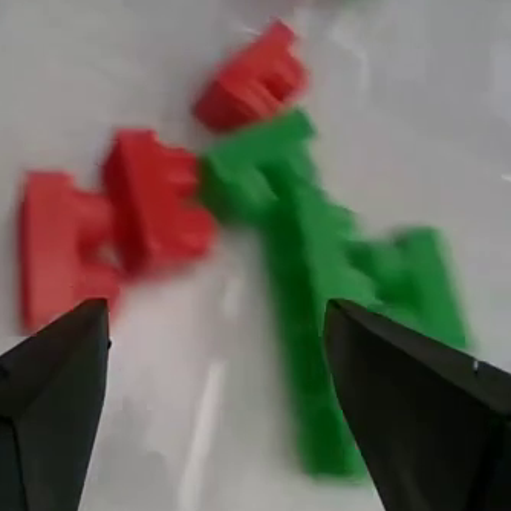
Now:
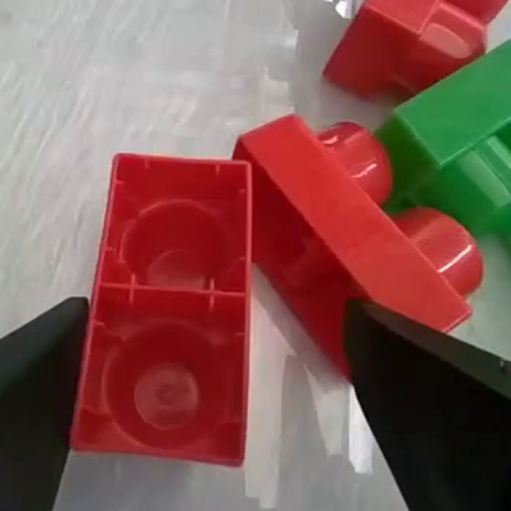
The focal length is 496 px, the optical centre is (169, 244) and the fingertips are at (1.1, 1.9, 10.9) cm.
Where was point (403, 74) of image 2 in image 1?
[230, 122]
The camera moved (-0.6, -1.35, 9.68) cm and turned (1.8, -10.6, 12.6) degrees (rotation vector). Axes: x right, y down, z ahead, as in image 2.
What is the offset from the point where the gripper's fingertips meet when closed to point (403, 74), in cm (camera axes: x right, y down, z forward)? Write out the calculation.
Same point in image 1: (230, 122)
Lens distortion: small
Without the rotation = (230, 122) rotated by (-1.8, 10.6, -12.6) degrees = (297, 113)
Shift in x = 297 - 403 = -106 px
Pixels from centre = 297 - 169 = 128 px
Depth = (focal length * move right - pixels from centre * move ahead) / shift = (496 * (-0.6) - 128 * 9.68) / (-106) = (-297.6 - 1239.04) / (-106) = -1536.64 / (-106) = 14.5 cm
Right of the camera = (x - centre x) * depth / focal length = (403 - 169) * 14.5 / 496 = 6.8 cm
Down from the camera = (y - centre y) * depth / focal length = (74 - 244) * 14.5 / 496 = -5.0 cm
From the fingertips = (right, down, depth) - fingertips = (6.8, -5.0, 14.5) - (1.1, 1.9, 10.9) = (5.7, -6.9, 3.6) cm
If I closed now, would that point be between the fingertips? no
